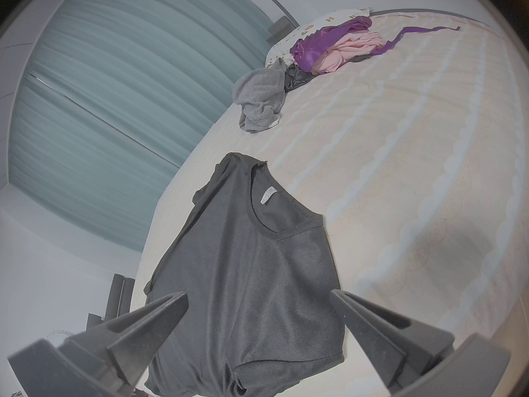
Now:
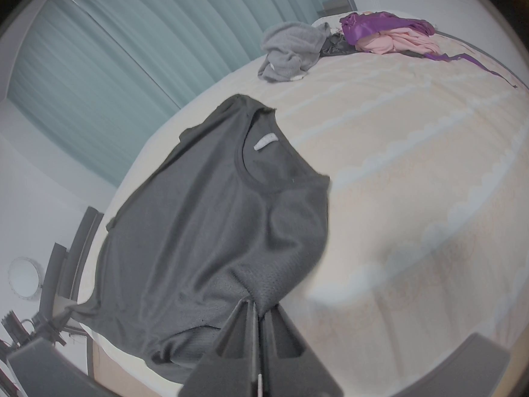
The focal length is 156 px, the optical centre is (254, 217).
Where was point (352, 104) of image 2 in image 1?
[324, 140]
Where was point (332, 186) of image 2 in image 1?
[326, 220]
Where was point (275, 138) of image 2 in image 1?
[274, 190]
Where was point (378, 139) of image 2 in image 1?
[351, 168]
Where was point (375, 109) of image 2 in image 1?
[343, 139]
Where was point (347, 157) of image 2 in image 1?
[331, 193]
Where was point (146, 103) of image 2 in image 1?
[146, 169]
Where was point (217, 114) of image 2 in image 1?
[219, 175]
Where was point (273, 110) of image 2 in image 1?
[265, 163]
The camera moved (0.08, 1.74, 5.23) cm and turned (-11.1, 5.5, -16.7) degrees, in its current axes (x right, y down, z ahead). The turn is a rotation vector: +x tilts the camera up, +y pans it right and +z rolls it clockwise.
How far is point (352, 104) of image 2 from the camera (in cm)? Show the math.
Same point in image 1: (324, 140)
Lens distortion: too large to triangulate
Depth by eye ≈ 15.0 cm
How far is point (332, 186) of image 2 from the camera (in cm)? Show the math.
Same point in image 1: (326, 220)
Lens distortion: too large to triangulate
Depth by eye ≈ 12.0 cm
